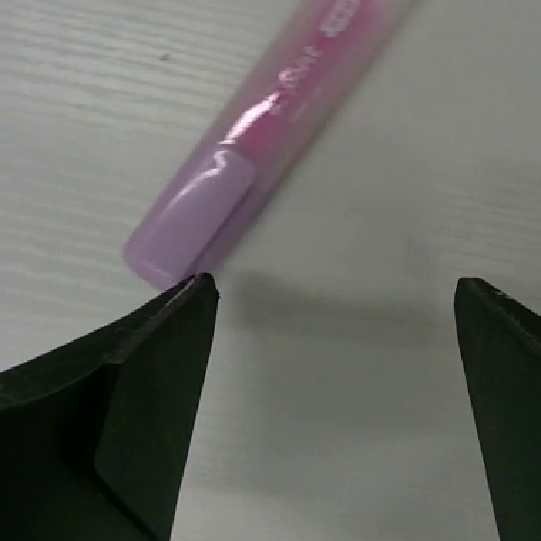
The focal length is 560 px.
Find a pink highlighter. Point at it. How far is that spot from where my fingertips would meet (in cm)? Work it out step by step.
Where the fingertips would meet: at (332, 288), depth ~ 14.9 cm
Pink highlighter: at (352, 12), depth ~ 15.8 cm
Ahead = object depth - fingertip depth = 15.8 - 14.9 = 0.9 cm
Right of the fingertips ~ 0.6 cm
Down from the fingertips ~ -7.6 cm
Straight-line distance = sqrt(ahead**2 + right**2 + down**2) = sqrt(0.9**2 + 0.6**2 + (-7.6)**2) = 7.7 cm
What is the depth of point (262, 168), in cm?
16.2
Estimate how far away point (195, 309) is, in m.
0.13
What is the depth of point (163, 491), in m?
0.11
